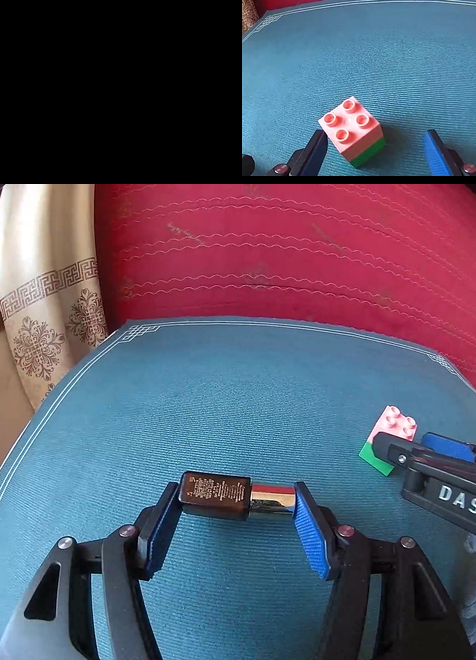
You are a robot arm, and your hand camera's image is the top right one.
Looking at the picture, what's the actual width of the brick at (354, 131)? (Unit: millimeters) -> 30 mm
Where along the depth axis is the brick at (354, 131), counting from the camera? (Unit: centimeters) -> 10.9 cm
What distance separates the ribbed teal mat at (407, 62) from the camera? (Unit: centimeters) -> 20.4 cm
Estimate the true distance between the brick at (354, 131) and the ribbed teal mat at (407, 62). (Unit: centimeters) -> 12.1 cm
